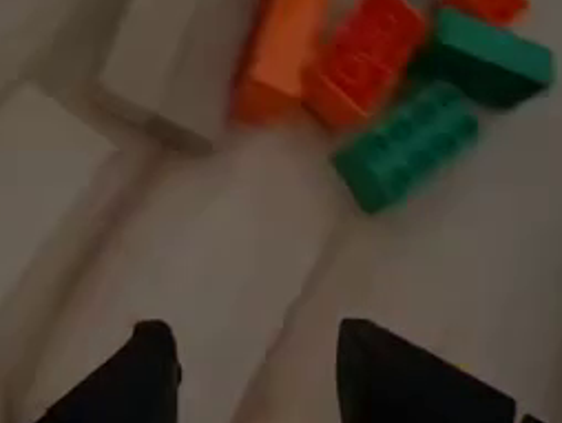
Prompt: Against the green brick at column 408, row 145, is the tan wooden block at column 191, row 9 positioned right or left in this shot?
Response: left

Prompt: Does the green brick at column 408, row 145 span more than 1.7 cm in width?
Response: Yes

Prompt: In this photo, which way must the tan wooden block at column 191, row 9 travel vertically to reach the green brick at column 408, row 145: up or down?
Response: down

